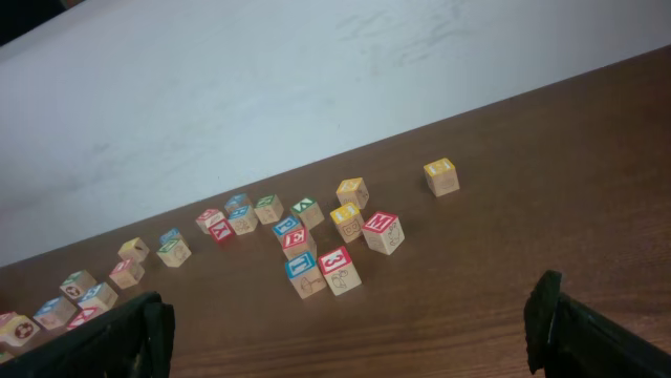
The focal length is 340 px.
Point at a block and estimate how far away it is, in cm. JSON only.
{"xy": [341, 276], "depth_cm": 33.4}
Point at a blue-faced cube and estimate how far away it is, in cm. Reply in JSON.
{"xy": [57, 311], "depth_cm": 49.1}
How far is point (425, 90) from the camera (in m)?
0.572
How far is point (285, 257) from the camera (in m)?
0.429
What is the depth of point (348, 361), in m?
0.276
